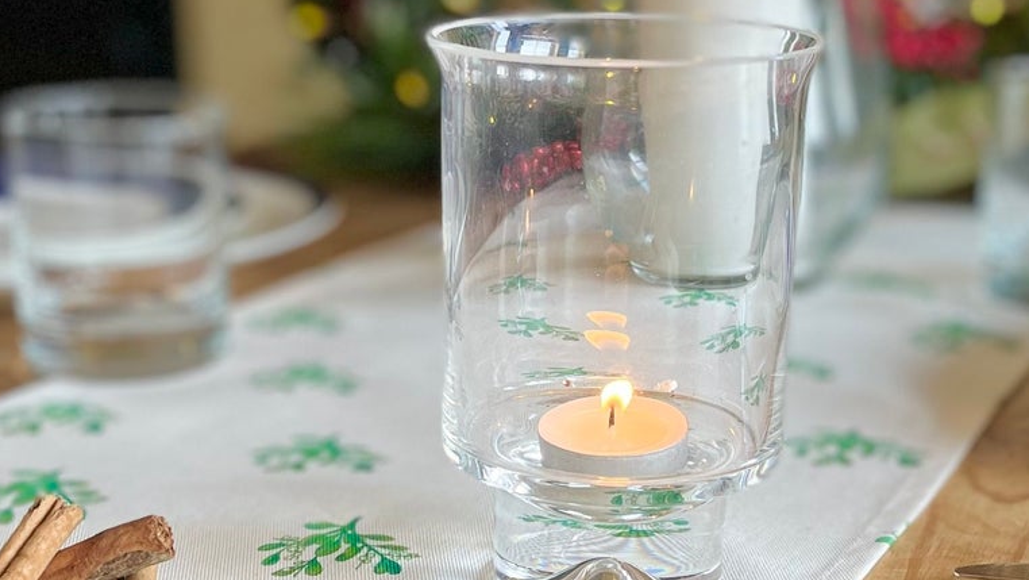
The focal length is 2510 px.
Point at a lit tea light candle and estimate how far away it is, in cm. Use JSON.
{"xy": [615, 434], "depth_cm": 63.1}
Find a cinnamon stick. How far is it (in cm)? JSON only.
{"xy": [83, 568], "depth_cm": 63.4}
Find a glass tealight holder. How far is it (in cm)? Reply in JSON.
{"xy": [616, 294], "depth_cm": 63.1}
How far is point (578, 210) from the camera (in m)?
0.618
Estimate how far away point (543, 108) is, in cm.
61.9
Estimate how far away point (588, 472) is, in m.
0.625
